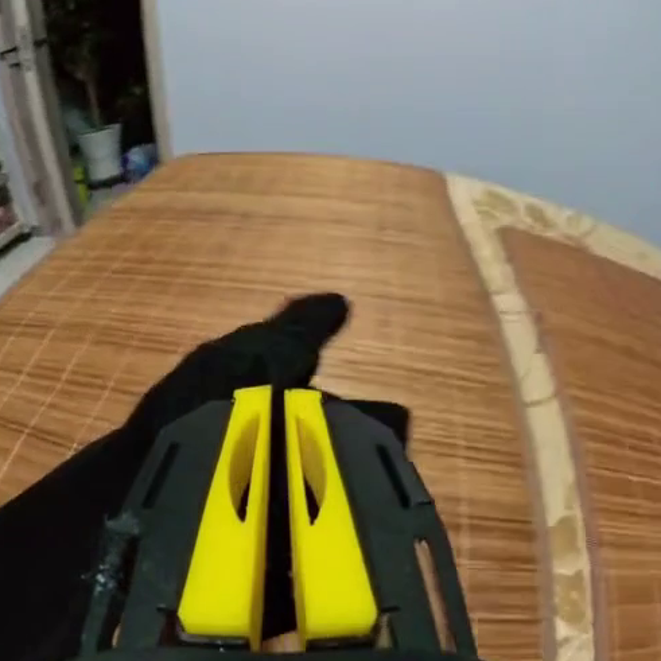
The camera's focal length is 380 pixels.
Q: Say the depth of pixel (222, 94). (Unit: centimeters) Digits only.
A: 144.6
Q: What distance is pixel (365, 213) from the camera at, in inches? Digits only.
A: 28.9
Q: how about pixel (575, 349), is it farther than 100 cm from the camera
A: no
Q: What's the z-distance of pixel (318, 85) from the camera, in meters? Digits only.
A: 1.350
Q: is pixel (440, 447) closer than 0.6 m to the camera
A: yes
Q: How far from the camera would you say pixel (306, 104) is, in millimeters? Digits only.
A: 1406
